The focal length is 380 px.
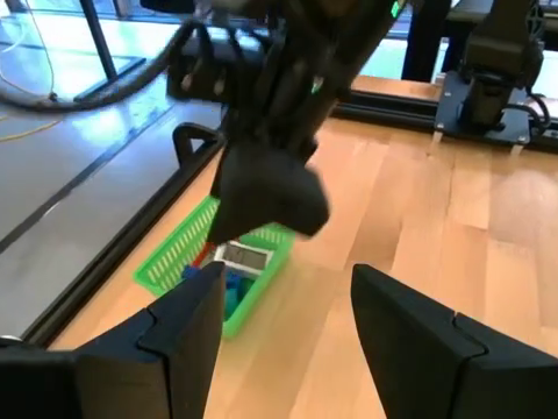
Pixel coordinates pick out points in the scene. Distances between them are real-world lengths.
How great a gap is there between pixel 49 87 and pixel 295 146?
10.332ft

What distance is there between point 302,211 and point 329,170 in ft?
1.167

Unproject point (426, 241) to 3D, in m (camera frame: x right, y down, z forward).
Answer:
(0.170, 0.037, 0.449)

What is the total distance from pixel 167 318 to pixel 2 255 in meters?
1.943

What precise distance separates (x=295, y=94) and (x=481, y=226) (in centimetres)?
34.2

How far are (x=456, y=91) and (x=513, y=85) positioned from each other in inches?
5.28

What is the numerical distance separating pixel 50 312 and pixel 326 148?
1.412 ft

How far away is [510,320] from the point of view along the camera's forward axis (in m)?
0.372

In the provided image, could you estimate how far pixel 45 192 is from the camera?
1.897 meters

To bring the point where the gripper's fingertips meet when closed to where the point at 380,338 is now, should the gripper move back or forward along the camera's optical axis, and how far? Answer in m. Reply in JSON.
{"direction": "back", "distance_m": 0.023}

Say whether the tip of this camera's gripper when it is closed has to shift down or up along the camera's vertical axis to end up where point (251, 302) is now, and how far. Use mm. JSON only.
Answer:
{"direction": "down", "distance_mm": 67}

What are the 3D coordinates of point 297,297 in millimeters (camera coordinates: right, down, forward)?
(18, 92, 395)

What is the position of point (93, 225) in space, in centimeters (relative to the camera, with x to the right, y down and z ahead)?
(-87.5, 7.3, 171.0)

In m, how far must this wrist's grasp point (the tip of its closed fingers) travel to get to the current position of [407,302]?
0.038

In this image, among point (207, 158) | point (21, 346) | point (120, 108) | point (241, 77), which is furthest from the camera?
point (120, 108)

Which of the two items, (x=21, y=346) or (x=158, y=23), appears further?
(x=158, y=23)

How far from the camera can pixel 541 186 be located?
51.5cm

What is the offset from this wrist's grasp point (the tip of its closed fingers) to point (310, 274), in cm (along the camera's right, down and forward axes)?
(3.2, 5.1, 30.7)

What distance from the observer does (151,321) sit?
6.7 cm

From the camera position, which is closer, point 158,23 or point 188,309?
point 188,309

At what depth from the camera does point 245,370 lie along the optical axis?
1.110ft

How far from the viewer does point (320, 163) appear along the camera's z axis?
0.563m

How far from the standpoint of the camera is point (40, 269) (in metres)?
1.518

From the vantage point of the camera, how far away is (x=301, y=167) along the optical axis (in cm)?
23.4

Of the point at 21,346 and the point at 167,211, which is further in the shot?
the point at 167,211

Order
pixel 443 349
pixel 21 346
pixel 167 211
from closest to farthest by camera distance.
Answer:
pixel 443 349, pixel 21 346, pixel 167 211

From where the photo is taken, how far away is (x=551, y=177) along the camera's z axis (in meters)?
0.526
